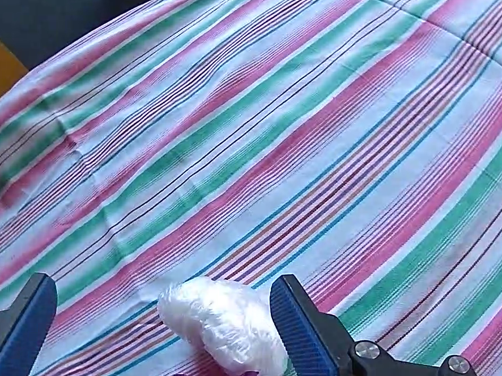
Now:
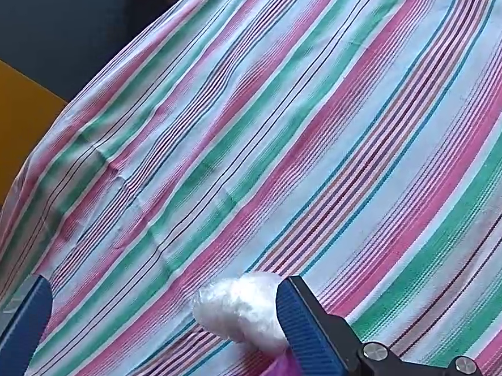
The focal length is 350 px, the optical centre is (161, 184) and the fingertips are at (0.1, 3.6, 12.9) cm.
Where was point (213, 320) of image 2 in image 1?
[176, 322]
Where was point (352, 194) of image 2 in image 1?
[327, 208]
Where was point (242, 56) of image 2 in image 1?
[230, 56]
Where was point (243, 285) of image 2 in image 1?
[217, 295]
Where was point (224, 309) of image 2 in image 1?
[190, 314]
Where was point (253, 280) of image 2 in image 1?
[227, 291]
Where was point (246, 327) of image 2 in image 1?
[209, 340]
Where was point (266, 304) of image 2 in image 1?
[236, 321]
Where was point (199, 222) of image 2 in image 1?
[160, 210]
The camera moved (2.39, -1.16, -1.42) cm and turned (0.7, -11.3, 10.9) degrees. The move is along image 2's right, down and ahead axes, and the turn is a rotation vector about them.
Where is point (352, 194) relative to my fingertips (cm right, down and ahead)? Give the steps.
Same point in image 1: (327, 208)
Lens distortion: too large to triangulate
Depth by eye ~ 18.4 cm
Right of the camera ~ 11.2 cm
Down from the camera ~ 0.6 cm
From the fingertips = (right, down, depth) - fingertips = (11.2, 0.6, 18.4) - (0.1, 3.6, 12.9) = (11.1, -3.0, 5.5) cm
Between the fingers? no
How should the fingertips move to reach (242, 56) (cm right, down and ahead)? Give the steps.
Same point in image 1: (230, 56)
Lens distortion: too large to triangulate
Depth by eye ~ 30.3 cm
Right of the camera ~ 7.5 cm
Down from the camera ~ -11.9 cm
From the fingertips = (right, down, depth) - fingertips = (7.5, -11.9, 30.3) - (0.1, 3.6, 12.9) = (7.4, -15.5, 17.4) cm
Between the fingers? no
